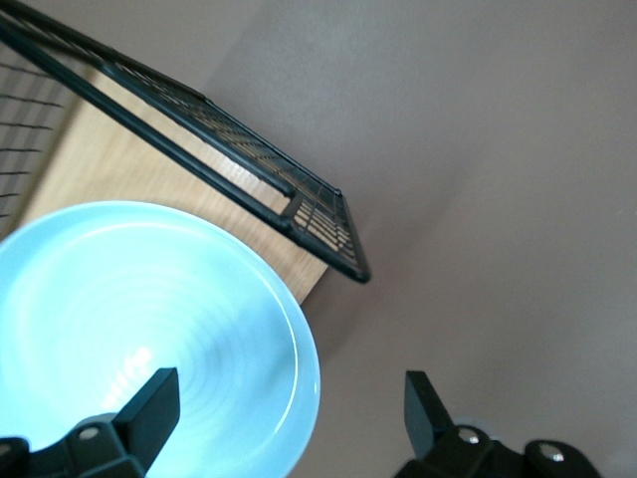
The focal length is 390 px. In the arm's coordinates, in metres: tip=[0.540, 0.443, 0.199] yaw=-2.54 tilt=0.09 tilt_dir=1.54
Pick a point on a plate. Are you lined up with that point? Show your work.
Plate: pixel (117, 289)
Going straight down, the gripper lands at: (303, 340)
Gap right in the picture ≈ -0.100 m
Gap up in the picture ≈ 0.025 m
Picture right, in the arm's axes = (cos(yaw), sin(yaw)) = (cos(-2.54), sin(-2.54)) = (-0.824, -0.566)
Picture up, in the arm's axes = (-sin(yaw), cos(yaw)) = (0.566, -0.824)
Move = gap right × picture right + gap up × picture up = -0.100 × (-0.824, -0.566) + 0.025 × (0.566, -0.824) = (0.097, 0.036) m
New position = tip + move = (0.540, 0.443) + (0.097, 0.036) = (0.637, 0.479) m
Length of the move = √(0.097² + 0.036²) = 0.103 m
Lined up (within 0.02 m)? 0.103 ≥ 0.02, so no
